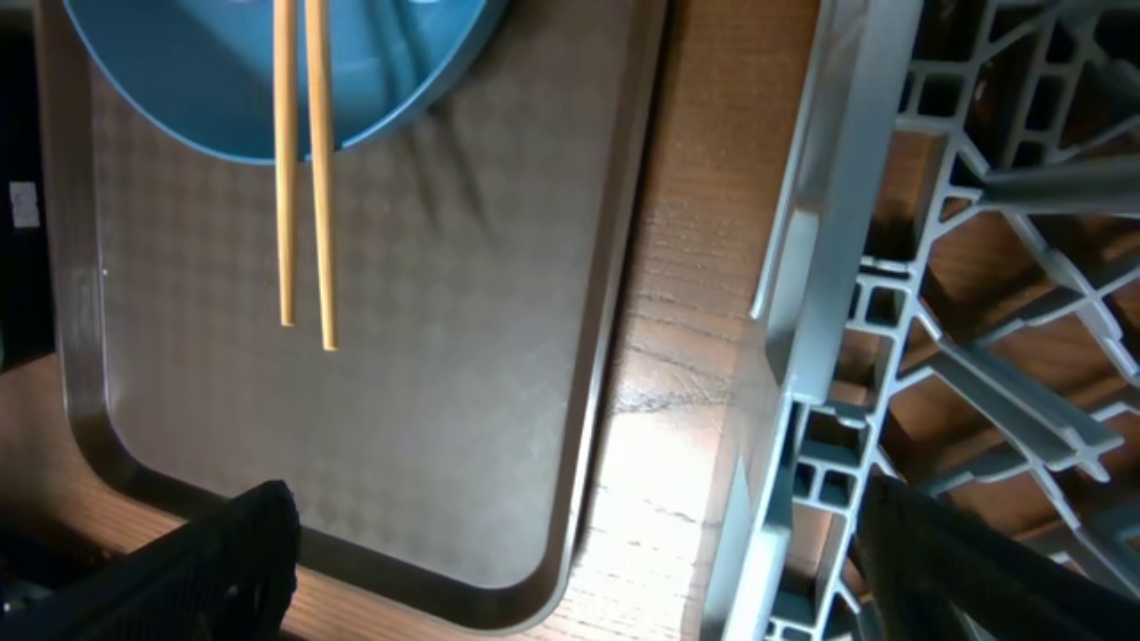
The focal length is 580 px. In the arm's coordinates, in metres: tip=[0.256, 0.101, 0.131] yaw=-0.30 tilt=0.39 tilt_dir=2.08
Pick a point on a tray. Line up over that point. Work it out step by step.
Tray: pixel (358, 447)
Spot straight below the gripper: (667, 349)
Offset right in the image ≈ -0.147 m
Offset up in the image ≈ -0.060 m
Image right, in the arm's axes = (cos(yaw), sin(yaw)) = (cos(-0.30), sin(-0.30)) = (0.955, -0.296)
Image up, in the arm's axes = (-sin(yaw), cos(yaw)) = (0.296, 0.955)
Move = offset right * image right + offset up * image up = -0.147 * (0.955, -0.296) + (-0.060) * (0.296, 0.955) = (-0.158, -0.014) m
Target = tip + move = (0.256, 0.101) + (-0.158, -0.014) = (0.098, 0.087) m
Distance to move = sqrt((-0.158)^2 + (-0.014)^2) = 0.159 m
Lined up before the move (within 0.02 m)? 0.159 >= 0.02, so no
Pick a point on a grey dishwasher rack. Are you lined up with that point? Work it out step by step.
Grey dishwasher rack: pixel (927, 358)
Spot straight below the gripper: (667, 349)
Offset right in the image ≈ 0.087 m
Offset up in the image ≈ 0.006 m
Image right, in the arm's axes = (cos(yaw), sin(yaw)) = (cos(-0.30), sin(-0.30)) = (0.955, -0.296)
Image up, in the arm's axes = (-sin(yaw), cos(yaw)) = (0.296, 0.955)
Move = offset right * image right + offset up * image up = 0.087 * (0.955, -0.296) + 0.006 * (0.296, 0.955) = (0.085, -0.020) m
Target = tip + move = (0.256, 0.101) + (0.085, -0.020) = (0.341, 0.081) m
Distance to move = sqrt(0.085^2 + (-0.020)^2) = 0.087 m
Lined up (within 0.02 m)? 0.087 >= 0.02, so no
